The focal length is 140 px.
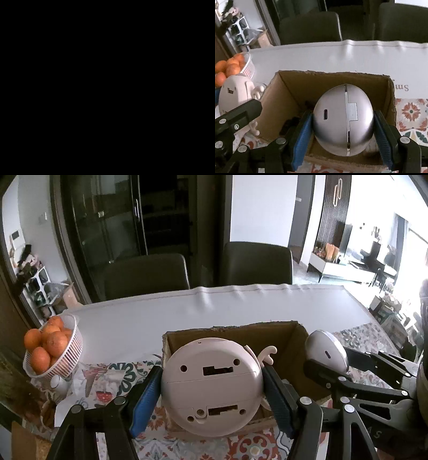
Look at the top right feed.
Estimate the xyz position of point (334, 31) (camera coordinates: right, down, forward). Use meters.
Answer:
(0.058, -0.257, 0.608)

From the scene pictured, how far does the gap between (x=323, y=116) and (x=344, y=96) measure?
0.076ft

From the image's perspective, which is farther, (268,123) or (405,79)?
(405,79)

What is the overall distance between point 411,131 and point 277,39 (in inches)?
76.11

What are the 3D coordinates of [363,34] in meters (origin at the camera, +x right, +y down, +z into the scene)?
(0.552, -0.714, 1.713)

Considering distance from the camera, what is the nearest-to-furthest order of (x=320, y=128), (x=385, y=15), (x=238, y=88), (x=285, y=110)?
(x=320, y=128) → (x=238, y=88) → (x=285, y=110) → (x=385, y=15)

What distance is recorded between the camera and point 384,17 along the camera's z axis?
1.984ft

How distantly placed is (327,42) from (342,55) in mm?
130

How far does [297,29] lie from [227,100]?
2.072 ft

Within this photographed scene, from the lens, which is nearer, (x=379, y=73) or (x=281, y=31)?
(x=379, y=73)

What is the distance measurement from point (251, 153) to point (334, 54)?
0.50 meters

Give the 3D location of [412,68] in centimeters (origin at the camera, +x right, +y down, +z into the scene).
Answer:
(30.3, -5.7, 38.8)

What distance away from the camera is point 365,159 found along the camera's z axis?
248 millimetres

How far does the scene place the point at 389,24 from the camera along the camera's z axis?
612 mm

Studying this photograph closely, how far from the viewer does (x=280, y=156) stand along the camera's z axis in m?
0.07

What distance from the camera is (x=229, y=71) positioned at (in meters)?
0.47

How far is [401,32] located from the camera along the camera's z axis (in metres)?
0.60

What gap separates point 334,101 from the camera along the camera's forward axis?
0.11 meters

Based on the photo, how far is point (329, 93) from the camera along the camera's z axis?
11.6 centimetres

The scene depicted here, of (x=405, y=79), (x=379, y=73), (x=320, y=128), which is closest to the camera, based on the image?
(x=320, y=128)

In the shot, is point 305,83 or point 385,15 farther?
point 385,15

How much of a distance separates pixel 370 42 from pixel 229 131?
569mm

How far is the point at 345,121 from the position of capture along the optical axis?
0.10 meters
